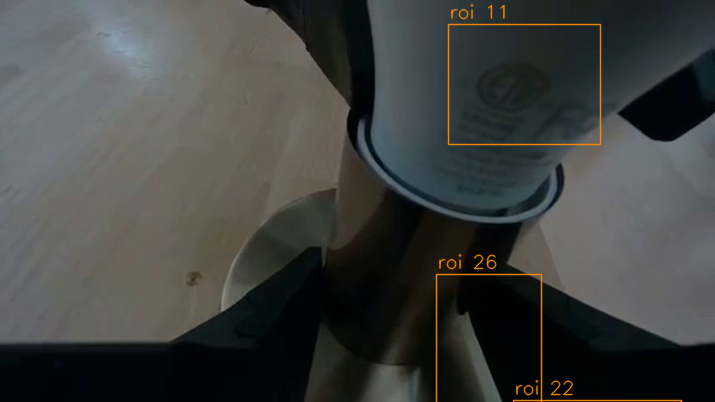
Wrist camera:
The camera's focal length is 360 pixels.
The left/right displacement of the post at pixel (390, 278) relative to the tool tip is 0.4 cm left.
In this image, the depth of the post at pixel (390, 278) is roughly 7.6 cm.
